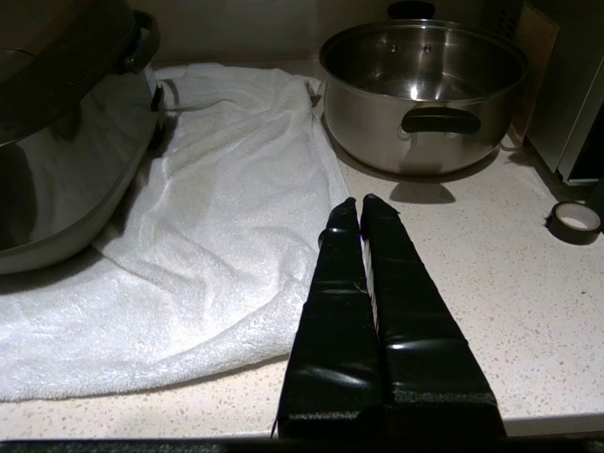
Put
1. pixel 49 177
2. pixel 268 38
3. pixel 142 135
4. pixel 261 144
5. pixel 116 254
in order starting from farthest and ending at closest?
1. pixel 268 38
2. pixel 261 144
3. pixel 142 135
4. pixel 116 254
5. pixel 49 177

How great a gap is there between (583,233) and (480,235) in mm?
103

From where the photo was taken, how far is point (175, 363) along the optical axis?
327 mm

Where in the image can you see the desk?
(525, 302)

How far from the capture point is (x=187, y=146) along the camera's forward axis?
554mm

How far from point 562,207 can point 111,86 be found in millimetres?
485

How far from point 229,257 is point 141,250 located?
87 mm

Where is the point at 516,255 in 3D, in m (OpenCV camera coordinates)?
(0.219, 0.029, 0.406)

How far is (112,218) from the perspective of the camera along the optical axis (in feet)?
1.492

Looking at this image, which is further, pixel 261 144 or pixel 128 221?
pixel 261 144

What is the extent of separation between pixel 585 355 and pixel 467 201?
7.92 inches

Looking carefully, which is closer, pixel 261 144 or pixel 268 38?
pixel 261 144

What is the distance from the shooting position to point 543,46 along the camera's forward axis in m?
0.468

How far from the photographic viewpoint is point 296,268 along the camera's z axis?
39.1 centimetres

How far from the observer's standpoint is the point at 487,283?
15.09 inches

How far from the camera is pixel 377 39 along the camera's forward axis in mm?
587

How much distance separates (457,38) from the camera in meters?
0.574

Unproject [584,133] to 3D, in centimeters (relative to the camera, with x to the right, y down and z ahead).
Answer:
(28.9, -9.5, 40.3)
